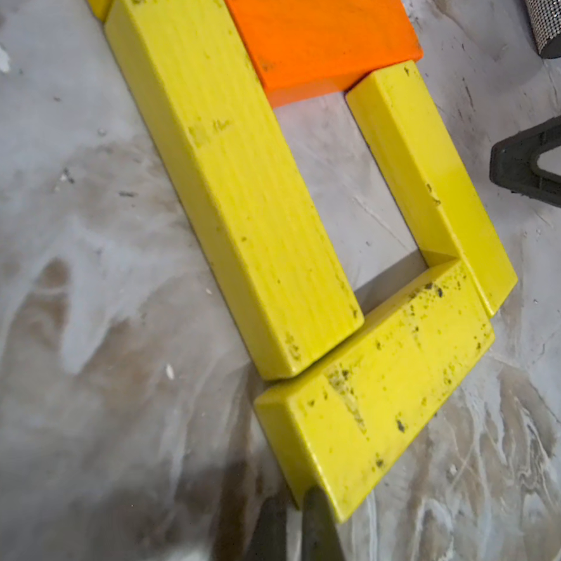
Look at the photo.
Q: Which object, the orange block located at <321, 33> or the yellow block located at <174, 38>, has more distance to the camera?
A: orange block
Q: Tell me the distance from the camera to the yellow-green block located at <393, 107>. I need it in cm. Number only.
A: 14.4
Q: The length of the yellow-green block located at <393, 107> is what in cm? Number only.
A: 8.8
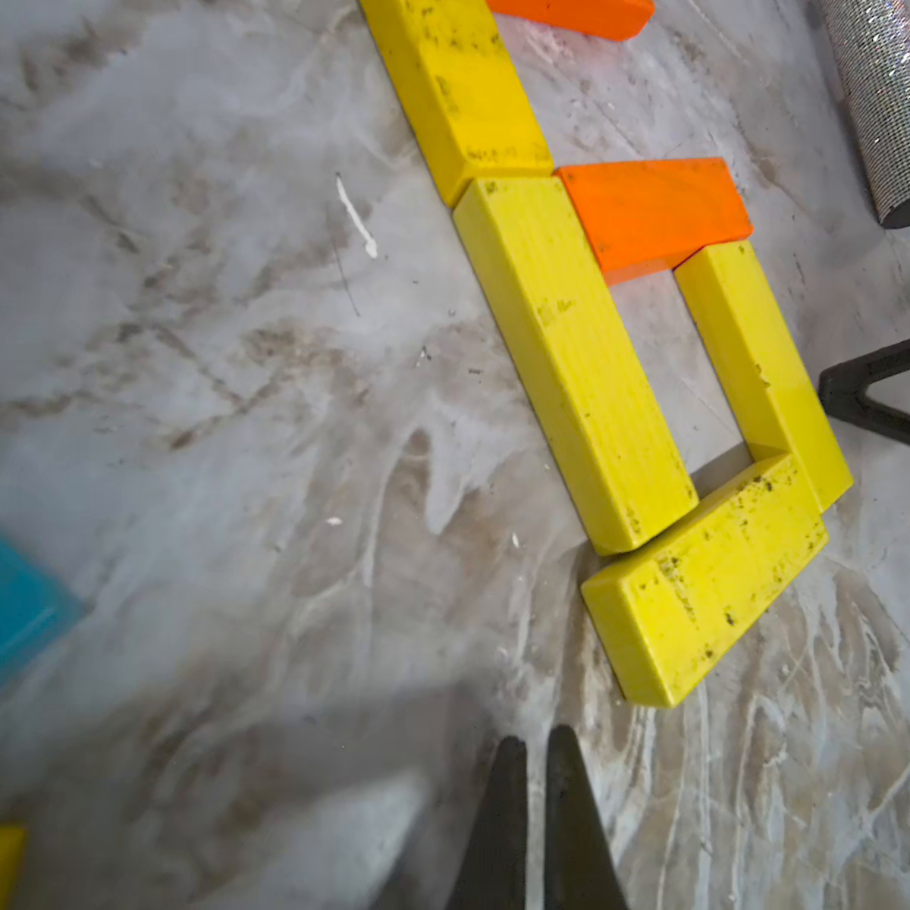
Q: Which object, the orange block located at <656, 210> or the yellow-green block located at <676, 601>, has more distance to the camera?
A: orange block
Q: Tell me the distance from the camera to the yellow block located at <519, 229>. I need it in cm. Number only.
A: 12.1
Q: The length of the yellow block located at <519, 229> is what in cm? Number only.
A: 8.7
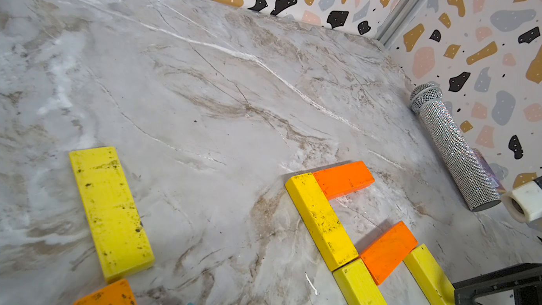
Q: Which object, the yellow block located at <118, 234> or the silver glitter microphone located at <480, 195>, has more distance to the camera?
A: silver glitter microphone
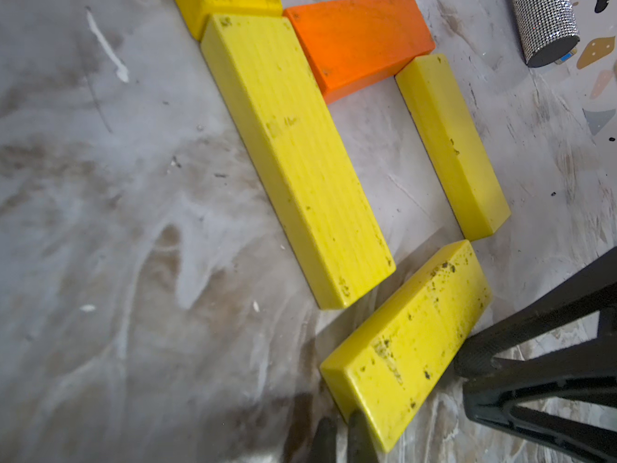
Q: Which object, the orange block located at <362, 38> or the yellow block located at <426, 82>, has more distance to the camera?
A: yellow block
